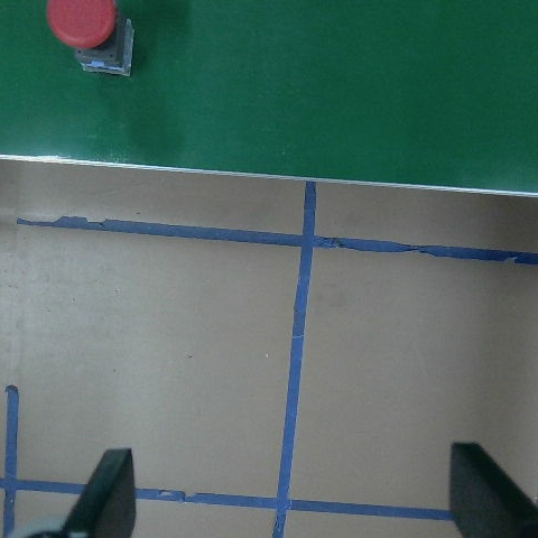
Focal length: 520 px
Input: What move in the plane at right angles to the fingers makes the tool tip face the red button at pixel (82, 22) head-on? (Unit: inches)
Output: Left by 4.3 in and up by 7.2 in
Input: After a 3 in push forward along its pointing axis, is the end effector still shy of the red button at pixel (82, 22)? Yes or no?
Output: Yes
